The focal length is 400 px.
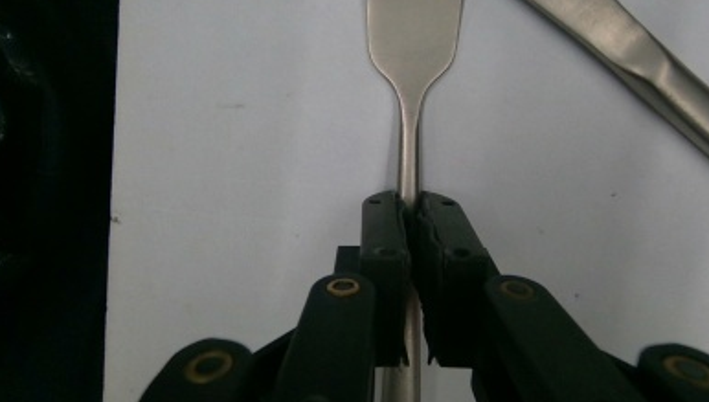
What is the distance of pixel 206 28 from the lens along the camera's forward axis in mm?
97

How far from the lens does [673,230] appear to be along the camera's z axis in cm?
10.5

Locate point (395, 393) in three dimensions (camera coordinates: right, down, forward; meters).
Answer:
(0.010, 0.046, 0.094)

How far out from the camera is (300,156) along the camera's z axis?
0.102 metres

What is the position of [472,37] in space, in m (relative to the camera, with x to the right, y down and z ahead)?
(0.029, -0.040, 0.097)

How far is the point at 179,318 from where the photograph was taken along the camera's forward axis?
0.109 metres

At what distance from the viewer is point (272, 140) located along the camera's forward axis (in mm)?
101

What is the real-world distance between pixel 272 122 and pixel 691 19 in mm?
108

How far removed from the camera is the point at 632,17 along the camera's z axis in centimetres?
9.4

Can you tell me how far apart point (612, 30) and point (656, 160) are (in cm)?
3.6

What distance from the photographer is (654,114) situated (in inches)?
3.88

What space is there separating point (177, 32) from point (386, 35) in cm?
5.1

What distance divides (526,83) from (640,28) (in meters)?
0.030

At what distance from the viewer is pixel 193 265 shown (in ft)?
0.350

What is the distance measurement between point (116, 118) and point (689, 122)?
144 millimetres

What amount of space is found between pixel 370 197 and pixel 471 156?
0.029 meters

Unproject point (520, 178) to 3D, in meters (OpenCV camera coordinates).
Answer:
(0.043, -0.006, 0.103)

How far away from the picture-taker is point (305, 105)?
0.327 feet
